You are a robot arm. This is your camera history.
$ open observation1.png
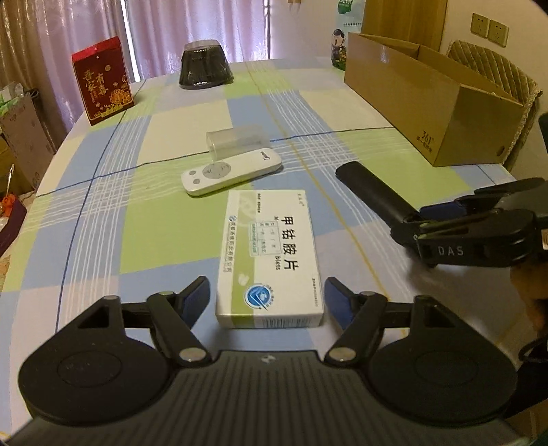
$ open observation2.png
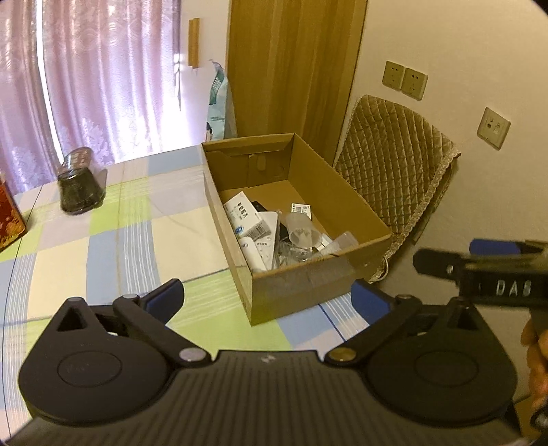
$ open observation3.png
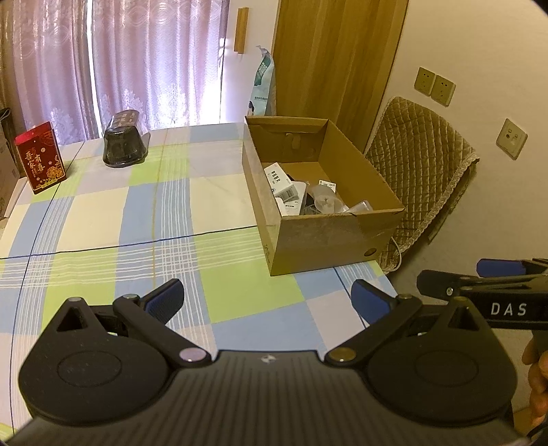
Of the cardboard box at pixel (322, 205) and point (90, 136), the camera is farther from point (90, 136).
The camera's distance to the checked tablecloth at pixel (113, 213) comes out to 0.454 meters.
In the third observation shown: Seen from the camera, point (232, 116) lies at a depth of 1.325 meters.
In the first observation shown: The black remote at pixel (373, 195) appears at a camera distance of 0.246 meters.
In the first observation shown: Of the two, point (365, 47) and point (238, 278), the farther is point (365, 47).
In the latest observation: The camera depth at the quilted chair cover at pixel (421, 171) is 0.720 meters.
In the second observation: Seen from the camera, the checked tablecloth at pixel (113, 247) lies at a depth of 0.426 meters.
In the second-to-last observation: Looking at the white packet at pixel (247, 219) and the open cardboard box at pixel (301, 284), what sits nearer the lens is the open cardboard box.
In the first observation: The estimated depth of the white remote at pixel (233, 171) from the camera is 0.273 meters.
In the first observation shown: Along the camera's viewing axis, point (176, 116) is 0.404 meters out.
